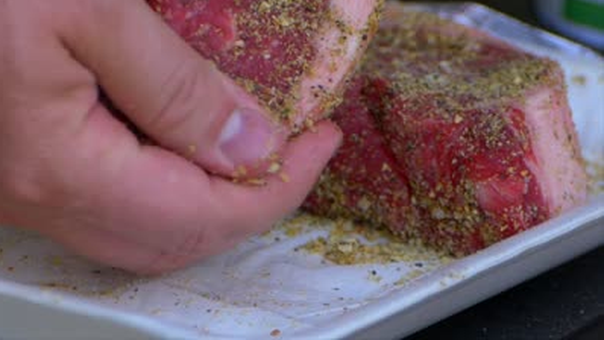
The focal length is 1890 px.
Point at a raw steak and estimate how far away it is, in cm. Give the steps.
Location: (453, 138)
Opposite edges: (334, 117), (580, 157)
Apparent size = sqrt((580 - 334)**2 + (157 - 117)**2) = 249 px
True size ~ 9.0 cm
Depth = focal length * true size / apparent size = 1890 * 9.0 / 249 = 68.3 cm
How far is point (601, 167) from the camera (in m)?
0.745
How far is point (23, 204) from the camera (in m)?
0.572
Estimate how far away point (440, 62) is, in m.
0.720
